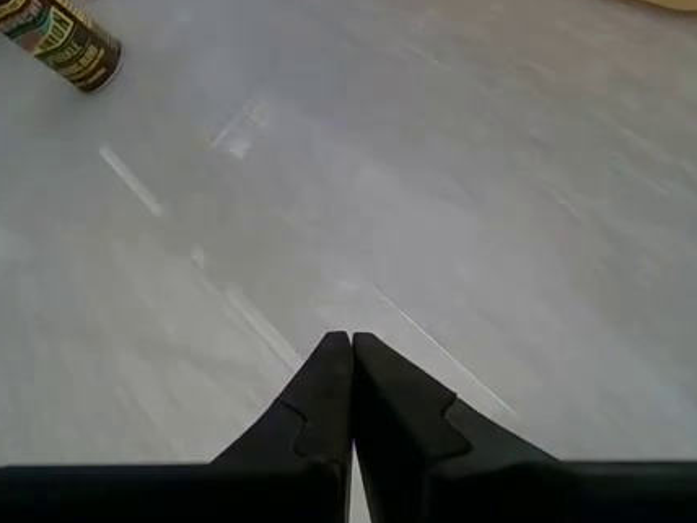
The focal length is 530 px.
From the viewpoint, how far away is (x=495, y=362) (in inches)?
9.10

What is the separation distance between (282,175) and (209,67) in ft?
0.377

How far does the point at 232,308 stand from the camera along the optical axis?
0.287 m

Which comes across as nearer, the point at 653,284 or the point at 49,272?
the point at 653,284

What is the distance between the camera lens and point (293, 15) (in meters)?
0.341

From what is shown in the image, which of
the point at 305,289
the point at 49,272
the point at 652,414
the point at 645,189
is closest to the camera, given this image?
the point at 652,414

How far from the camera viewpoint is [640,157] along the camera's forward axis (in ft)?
0.778

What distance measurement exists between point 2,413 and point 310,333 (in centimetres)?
22.5

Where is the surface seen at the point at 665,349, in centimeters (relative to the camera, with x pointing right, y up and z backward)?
(12.0, -3.4, -21.1)

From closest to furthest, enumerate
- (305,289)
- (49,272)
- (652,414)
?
1. (652,414)
2. (305,289)
3. (49,272)

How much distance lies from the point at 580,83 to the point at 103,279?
11.53 inches

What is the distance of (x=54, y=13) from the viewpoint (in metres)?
0.342

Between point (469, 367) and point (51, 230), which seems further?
point (51, 230)

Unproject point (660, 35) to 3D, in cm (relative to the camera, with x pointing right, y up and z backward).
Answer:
(14.1, 10.3, -25.1)

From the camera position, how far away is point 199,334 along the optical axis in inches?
11.39

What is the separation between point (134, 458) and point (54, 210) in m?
0.198

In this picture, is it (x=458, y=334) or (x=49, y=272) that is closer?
(x=458, y=334)

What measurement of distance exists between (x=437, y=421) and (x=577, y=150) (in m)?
0.213

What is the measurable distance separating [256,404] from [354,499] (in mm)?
66

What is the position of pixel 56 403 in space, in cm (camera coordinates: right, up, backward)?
(-18.2, -8.8, -31.1)

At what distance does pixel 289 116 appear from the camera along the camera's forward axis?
31.6 centimetres

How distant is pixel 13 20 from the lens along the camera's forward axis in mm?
327

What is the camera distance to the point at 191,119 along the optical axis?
1.135 feet
